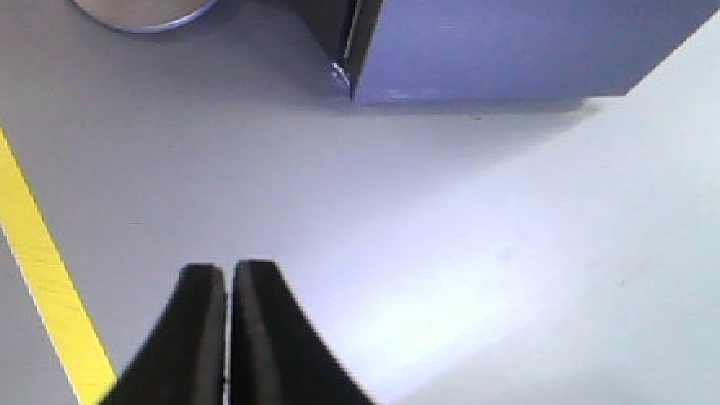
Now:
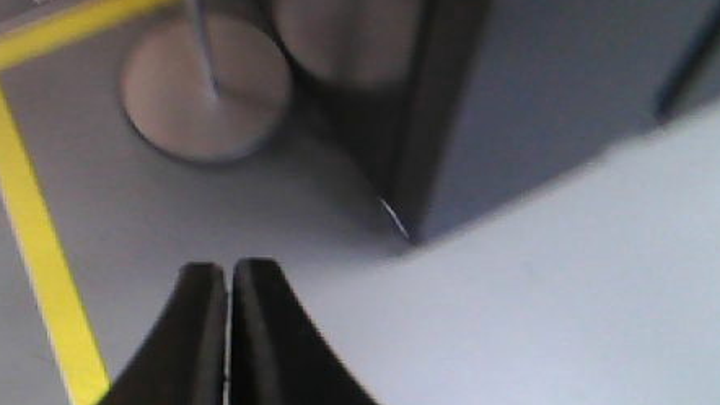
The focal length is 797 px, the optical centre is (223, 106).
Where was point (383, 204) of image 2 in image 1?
[336, 69]
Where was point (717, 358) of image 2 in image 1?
[657, 204]
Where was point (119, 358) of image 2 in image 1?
[71, 235]
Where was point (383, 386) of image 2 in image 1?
[335, 247]
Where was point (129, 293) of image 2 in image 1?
[77, 171]
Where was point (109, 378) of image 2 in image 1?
[62, 255]
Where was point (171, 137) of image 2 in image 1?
[111, 8]
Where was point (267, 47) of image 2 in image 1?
out of view
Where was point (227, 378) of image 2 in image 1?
on the gripper
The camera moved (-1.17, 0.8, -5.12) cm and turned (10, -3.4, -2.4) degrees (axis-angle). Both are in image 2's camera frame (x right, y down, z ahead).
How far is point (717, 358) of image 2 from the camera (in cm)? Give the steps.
Same point in image 1: (657, 204)
Lens distortion: small
Without the rotation = (657, 204) rotated by (-10, 3.4, 2.4) degrees = (732, 377)
Shift in y = 377 - 358 = 19 px
Pixels from centre = 377 - 106 = 271 px
Depth = (focal length × move down - pixels from centre × move ahead) / shift = (797 × 0.8 - 271 × (-5.12)) / 19 = (637.6 - (-1387.52)) / 19 = 2025.12 / 19 = 106.6 cm
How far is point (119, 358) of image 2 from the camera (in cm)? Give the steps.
Same point in image 1: (71, 235)
Lens distortion: small
Without the rotation = (71, 235) rotated by (-10, 3.4, 2.4) degrees = (106, 376)
Shift in y = 376 - 358 = 18 px
Pixels from centre = 376 - 106 = 270 px
Depth = (focal length × move down - pixels from centre × move ahead) / shift = (797 × 0.8 - 270 × (-5.12)) / 18 = (637.6 - (-1382.4)) / 18 = 2020 / 18 = 112.2 cm
